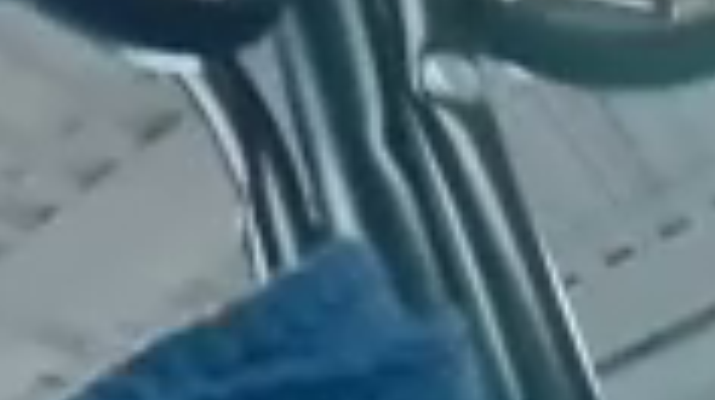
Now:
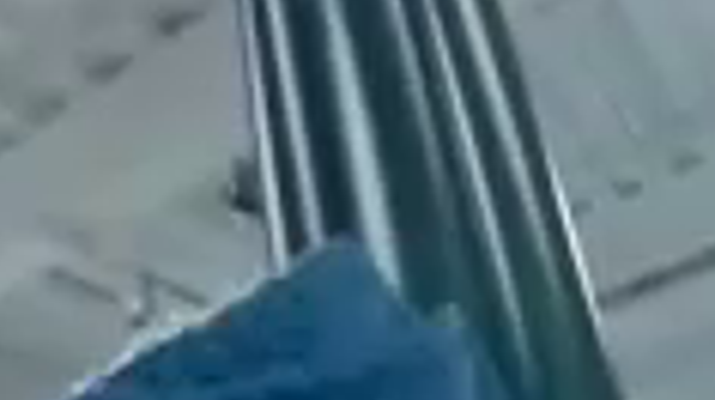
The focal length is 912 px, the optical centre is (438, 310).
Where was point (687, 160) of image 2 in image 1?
[675, 224]
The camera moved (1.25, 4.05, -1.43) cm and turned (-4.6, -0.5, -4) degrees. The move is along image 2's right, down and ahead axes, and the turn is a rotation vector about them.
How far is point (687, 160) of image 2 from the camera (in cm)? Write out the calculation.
Same point in image 1: (675, 224)
Lens distortion: small
Corrected for the turn = (675, 224) rotated by (4.6, 0.5, 4) degrees = (694, 167)
Shift in x = 694 − 687 = 7 px, too small to triangulate
Estimated depth ≈ 362.8 cm
